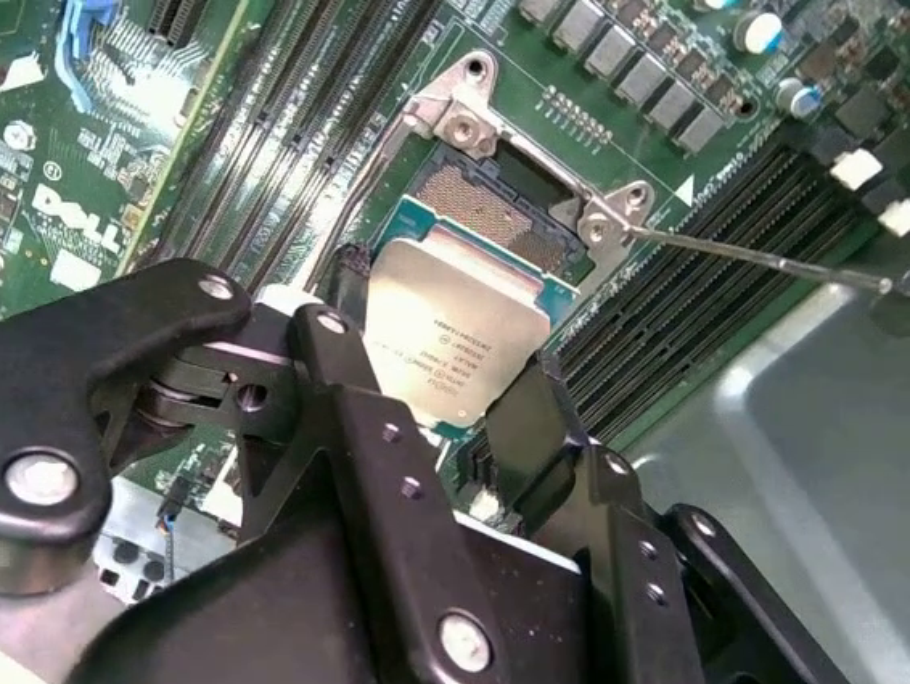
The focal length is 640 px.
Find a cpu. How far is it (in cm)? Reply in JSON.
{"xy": [457, 342], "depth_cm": 15.0}
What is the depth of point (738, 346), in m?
0.198
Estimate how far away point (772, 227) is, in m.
0.175
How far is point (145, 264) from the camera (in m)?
0.183
